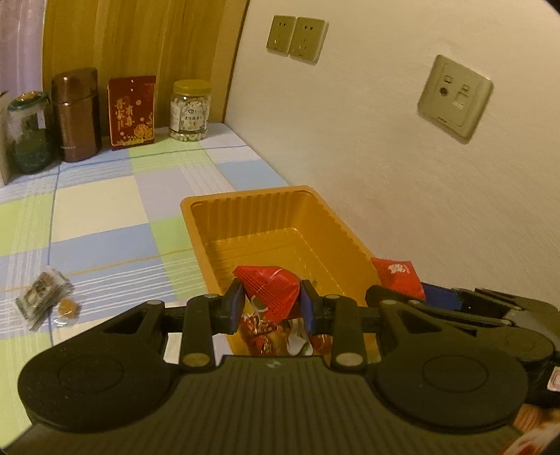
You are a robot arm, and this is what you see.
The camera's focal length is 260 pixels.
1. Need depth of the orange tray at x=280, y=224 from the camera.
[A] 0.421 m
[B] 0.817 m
[A]
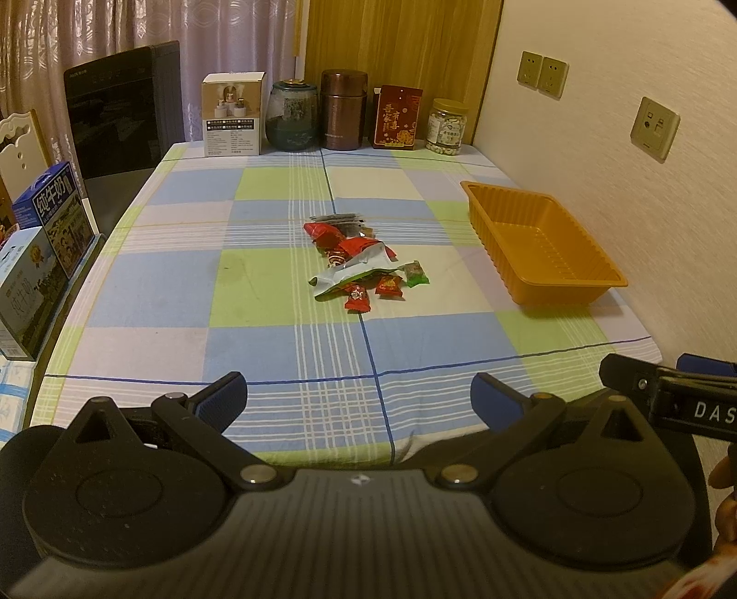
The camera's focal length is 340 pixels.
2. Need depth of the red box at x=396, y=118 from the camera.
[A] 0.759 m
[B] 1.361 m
[A]
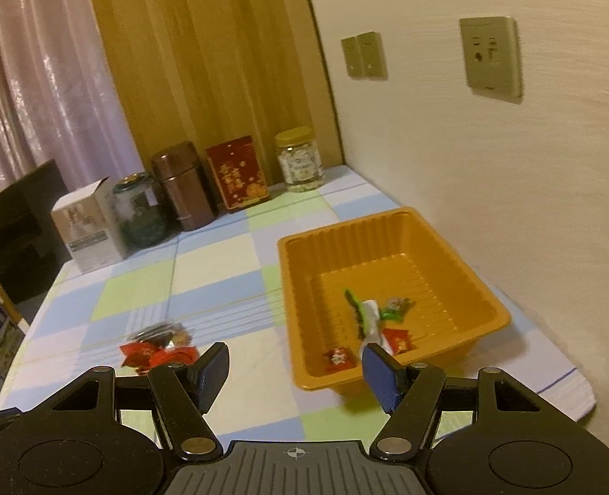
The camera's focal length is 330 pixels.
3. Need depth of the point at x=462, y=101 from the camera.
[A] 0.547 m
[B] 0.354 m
[B]
